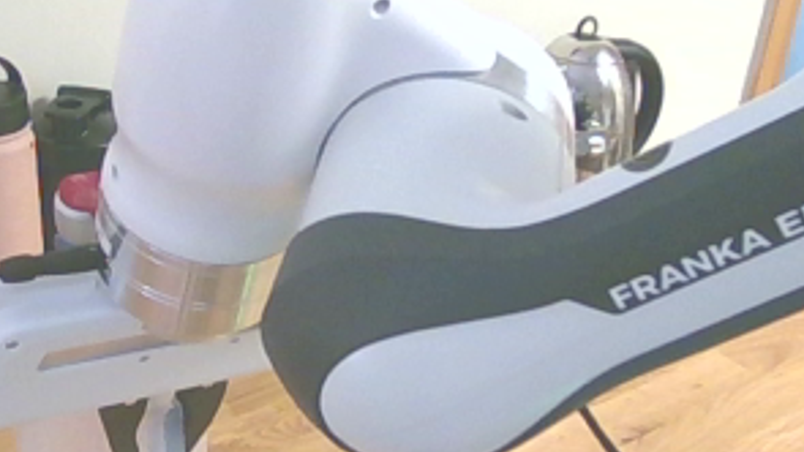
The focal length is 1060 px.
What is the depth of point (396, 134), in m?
0.353
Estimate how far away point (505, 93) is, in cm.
36.9
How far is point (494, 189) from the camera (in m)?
0.329
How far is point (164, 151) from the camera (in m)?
0.379
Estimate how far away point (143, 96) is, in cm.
37.2
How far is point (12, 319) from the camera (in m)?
0.435
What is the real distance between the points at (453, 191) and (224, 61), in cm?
8.7
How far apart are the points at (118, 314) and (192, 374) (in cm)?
7.0
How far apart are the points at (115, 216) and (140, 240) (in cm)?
1.6
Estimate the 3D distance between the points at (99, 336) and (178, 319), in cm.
4.8
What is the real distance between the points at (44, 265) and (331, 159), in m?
0.139
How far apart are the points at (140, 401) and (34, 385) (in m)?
0.070
